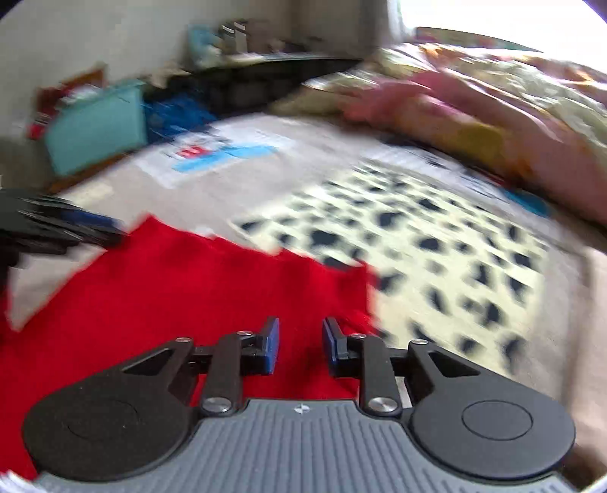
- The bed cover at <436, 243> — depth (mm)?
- 256 millimeters
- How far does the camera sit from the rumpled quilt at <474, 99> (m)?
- 0.424 meters
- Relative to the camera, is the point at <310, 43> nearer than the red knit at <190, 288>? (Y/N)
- N
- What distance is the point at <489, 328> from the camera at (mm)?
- 175 millimeters
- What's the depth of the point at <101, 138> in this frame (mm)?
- 860 millimeters
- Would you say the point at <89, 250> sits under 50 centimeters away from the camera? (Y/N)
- Y
